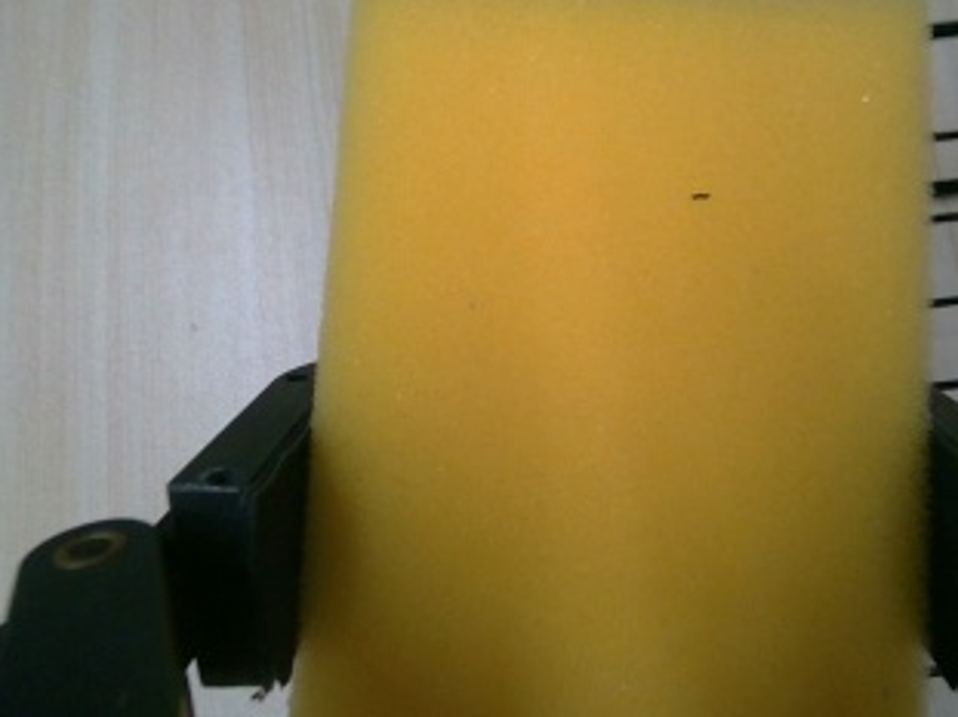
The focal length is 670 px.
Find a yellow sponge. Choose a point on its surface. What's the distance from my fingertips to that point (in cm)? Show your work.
Where the fingertips would meet: pixel (578, 386), depth ≈ 11.2 cm
Yellow sponge: pixel (620, 416), depth ≈ 7.0 cm
Ahead = object depth − fingertip depth = 7.0 − 11.2 = -4.2 cm
Right of the fingertips ≈ 0.1 cm
Down from the fingertips ≈ 0.1 cm
Distance = √(ahead² + right² + down²) = √((-4.2)² + 0.1² + 0.1²) = 4.2 cm
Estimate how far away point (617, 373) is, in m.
0.070
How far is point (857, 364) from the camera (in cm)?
7.1
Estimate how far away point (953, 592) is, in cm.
7.0
